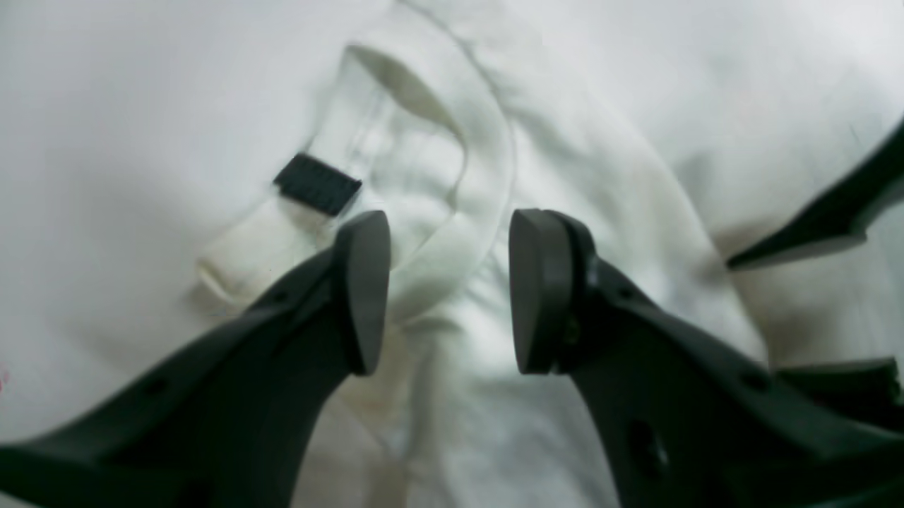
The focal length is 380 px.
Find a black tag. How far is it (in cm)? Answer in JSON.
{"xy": [318, 184], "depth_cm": 21.4}
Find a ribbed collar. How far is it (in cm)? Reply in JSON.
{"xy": [488, 162], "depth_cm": 19.8}
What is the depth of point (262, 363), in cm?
6.9
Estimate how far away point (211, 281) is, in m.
0.229
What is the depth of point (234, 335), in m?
0.067
